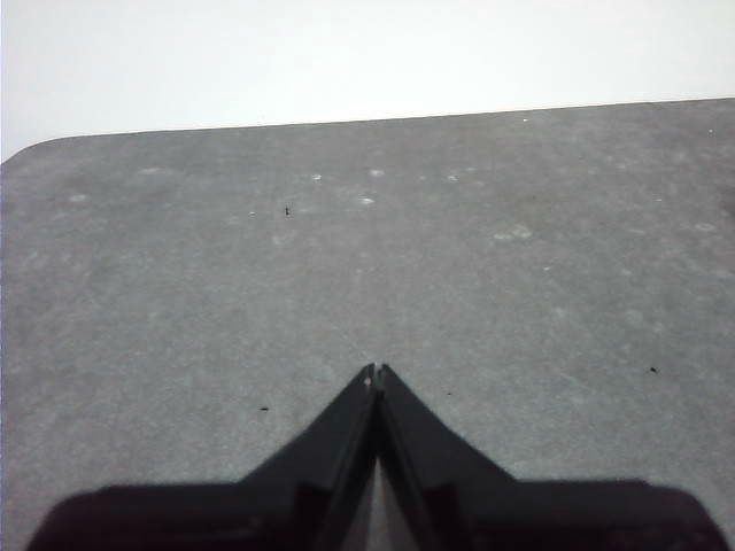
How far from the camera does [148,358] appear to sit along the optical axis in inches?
12.56

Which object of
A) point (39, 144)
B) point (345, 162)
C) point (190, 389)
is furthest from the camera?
point (39, 144)

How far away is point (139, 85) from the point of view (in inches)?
26.27

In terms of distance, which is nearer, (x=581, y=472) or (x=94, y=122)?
(x=581, y=472)

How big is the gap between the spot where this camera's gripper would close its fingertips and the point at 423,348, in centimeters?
19.0

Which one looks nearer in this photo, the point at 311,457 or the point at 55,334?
the point at 311,457

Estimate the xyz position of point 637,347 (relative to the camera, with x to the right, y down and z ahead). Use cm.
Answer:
(15.8, 4.3, 31.7)

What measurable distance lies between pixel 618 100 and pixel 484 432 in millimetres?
652

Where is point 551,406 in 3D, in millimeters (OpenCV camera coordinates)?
(93, 69, 278)

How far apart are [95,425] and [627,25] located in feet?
2.476

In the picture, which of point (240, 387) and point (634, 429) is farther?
point (240, 387)

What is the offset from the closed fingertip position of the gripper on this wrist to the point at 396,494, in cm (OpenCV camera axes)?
(0.4, 1.3, -3.8)

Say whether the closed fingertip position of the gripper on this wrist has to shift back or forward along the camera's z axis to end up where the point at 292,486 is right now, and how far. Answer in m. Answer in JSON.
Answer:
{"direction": "back", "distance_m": 0.076}

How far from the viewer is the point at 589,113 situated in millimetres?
718

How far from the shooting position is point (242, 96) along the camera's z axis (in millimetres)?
688

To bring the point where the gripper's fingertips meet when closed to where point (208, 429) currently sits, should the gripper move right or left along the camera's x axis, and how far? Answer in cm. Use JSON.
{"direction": "left", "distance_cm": 8.7}

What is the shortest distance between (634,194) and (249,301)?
0.373 metres

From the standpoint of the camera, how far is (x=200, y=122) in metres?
0.699

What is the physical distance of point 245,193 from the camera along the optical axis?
527mm

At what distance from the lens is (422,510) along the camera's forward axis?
2.91 inches

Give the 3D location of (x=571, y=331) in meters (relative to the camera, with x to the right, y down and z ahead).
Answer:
(0.123, 0.035, 0.331)

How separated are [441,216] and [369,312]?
0.519 feet

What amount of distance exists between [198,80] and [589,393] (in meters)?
0.606

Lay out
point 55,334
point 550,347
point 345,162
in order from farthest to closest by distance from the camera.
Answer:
point 345,162, point 55,334, point 550,347

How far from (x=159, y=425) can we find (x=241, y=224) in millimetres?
230

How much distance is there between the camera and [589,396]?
0.931 ft

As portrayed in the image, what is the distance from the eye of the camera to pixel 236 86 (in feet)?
2.231
